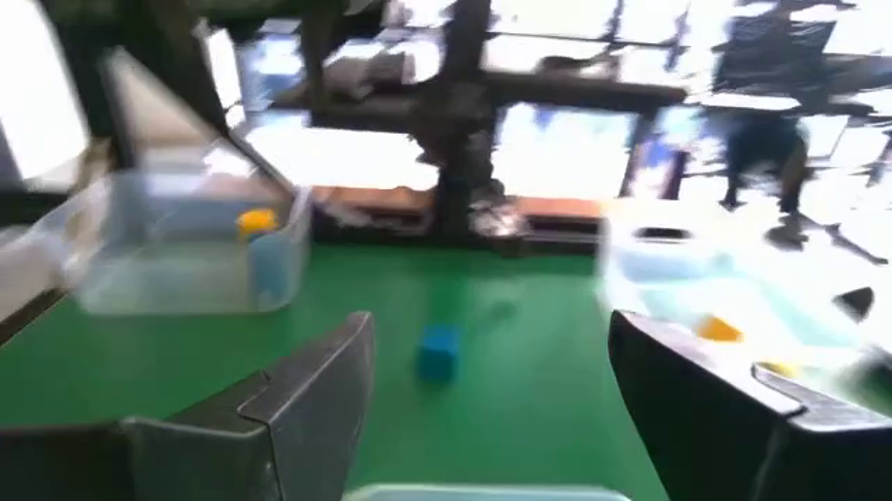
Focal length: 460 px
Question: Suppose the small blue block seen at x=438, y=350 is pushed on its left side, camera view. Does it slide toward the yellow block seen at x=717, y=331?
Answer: Yes

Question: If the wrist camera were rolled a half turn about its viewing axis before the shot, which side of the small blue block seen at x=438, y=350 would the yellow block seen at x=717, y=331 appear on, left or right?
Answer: Left

